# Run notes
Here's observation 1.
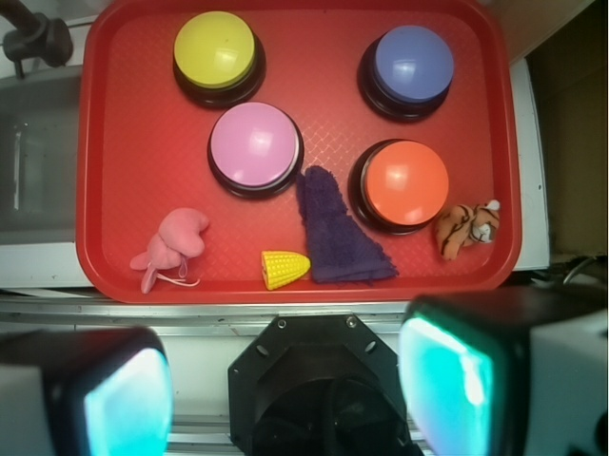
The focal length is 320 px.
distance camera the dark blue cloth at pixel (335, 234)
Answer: 28.4cm.
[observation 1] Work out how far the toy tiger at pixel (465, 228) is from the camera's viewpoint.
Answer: 27.4cm.
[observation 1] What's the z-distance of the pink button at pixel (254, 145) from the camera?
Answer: 26.5cm.
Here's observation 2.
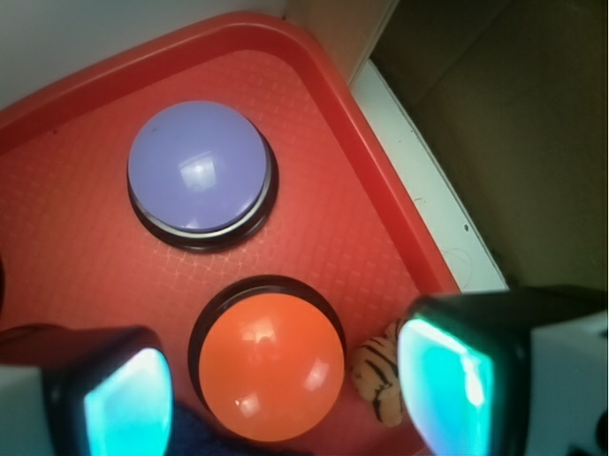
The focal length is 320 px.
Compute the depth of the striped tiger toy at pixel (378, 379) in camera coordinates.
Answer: 16.3cm.
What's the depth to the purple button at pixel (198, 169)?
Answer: 15.5cm.
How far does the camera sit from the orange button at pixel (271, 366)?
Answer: 14.5cm.
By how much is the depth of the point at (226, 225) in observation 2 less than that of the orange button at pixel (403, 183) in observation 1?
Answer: 10.1cm.
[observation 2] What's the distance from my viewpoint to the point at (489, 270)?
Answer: 21.5cm.
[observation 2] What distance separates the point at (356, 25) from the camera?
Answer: 15.9cm.
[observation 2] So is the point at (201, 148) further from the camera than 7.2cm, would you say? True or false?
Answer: True.
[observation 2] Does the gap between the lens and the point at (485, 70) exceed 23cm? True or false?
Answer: False.
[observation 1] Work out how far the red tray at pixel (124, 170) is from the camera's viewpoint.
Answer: 29.0cm.
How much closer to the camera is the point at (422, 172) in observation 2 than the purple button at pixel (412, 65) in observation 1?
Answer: 4.6cm.
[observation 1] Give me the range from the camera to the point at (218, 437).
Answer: 28.2cm.
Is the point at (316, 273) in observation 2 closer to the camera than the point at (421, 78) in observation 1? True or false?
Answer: True.
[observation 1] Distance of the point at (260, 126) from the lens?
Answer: 26.6cm.
